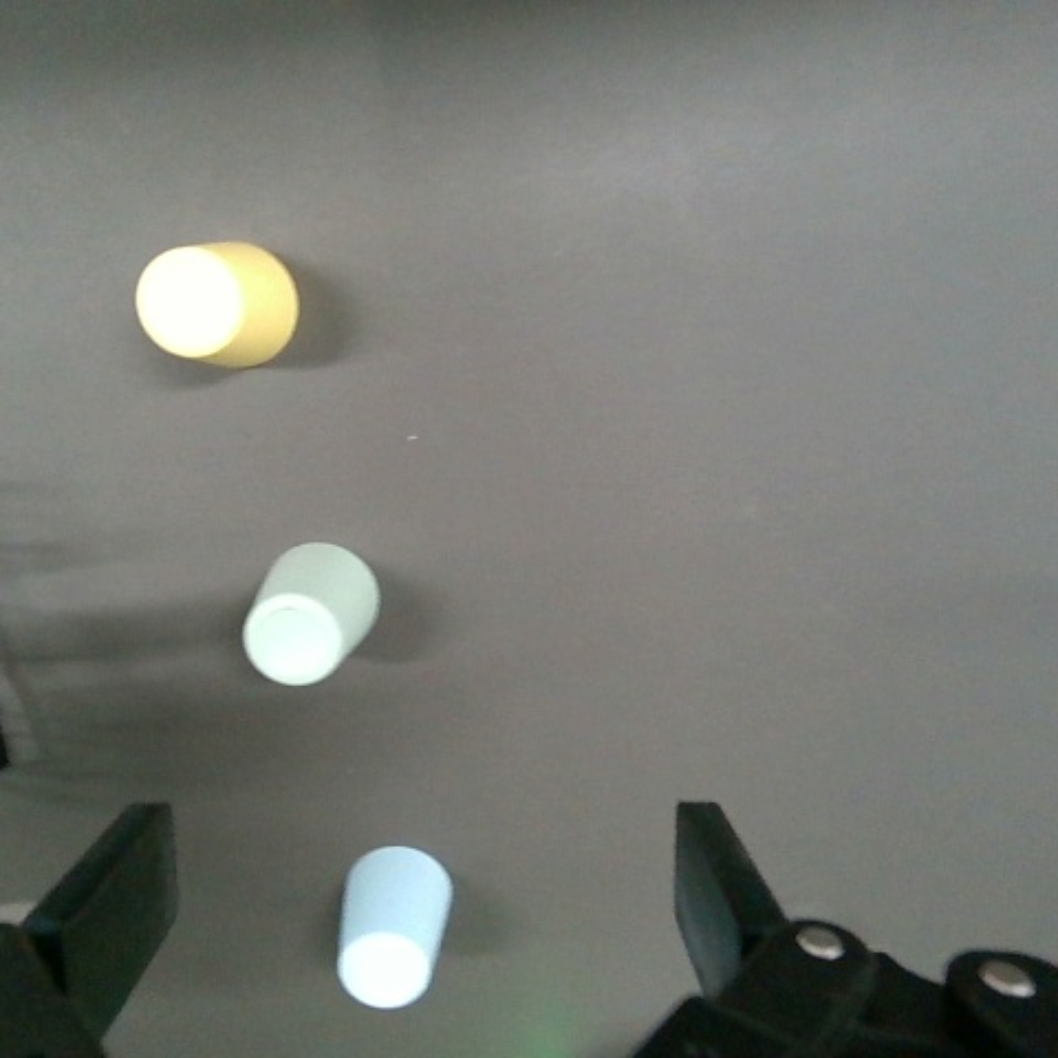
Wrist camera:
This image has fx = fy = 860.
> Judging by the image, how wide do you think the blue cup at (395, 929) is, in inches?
About 2.8 in.
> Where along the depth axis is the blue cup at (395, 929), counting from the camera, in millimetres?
Estimated at 538 mm.
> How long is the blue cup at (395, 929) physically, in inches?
Around 4.3 in, longest side.
